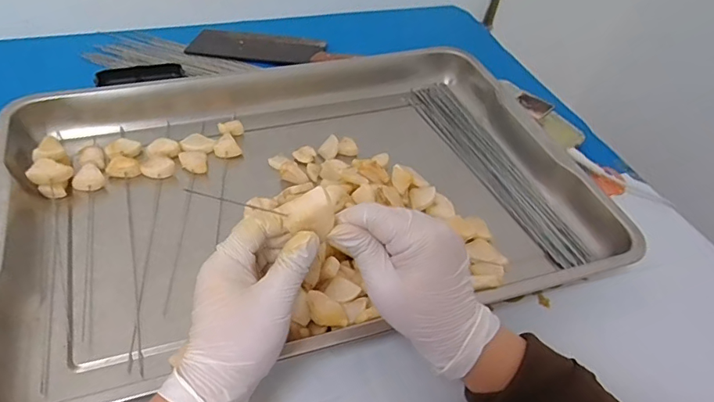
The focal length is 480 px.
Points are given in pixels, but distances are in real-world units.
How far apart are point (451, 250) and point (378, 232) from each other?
5.2 centimetres

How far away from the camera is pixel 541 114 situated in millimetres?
655

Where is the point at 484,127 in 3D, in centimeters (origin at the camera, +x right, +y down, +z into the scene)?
(16.3, -9.3, 64.2)

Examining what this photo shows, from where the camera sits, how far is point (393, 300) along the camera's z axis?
12.83 inches

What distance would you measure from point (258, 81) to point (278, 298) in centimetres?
41.3

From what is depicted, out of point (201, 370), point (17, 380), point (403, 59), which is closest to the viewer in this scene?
point (201, 370)

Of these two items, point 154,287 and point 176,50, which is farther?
point 176,50

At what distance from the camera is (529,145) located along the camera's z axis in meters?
0.585

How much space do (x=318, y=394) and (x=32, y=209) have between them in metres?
0.333

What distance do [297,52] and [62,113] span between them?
35.4 cm

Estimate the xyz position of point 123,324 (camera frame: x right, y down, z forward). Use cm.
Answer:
(-20.2, 10.7, 40.0)

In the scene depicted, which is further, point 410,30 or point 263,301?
point 410,30

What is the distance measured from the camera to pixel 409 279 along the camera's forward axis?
0.320 metres

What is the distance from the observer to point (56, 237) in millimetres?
457

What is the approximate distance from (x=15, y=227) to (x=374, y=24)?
0.667 meters

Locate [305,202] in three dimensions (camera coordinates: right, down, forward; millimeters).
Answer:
(-34, 1, 314)

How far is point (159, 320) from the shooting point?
0.409 m

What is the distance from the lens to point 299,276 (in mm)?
320

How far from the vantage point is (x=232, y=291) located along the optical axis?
0.296m

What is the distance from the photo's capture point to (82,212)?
18.99 inches

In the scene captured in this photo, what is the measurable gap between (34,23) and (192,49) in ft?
0.801

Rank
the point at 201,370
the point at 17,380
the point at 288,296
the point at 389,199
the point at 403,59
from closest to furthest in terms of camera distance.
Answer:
1. the point at 201,370
2. the point at 288,296
3. the point at 17,380
4. the point at 389,199
5. the point at 403,59

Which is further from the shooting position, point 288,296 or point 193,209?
point 193,209
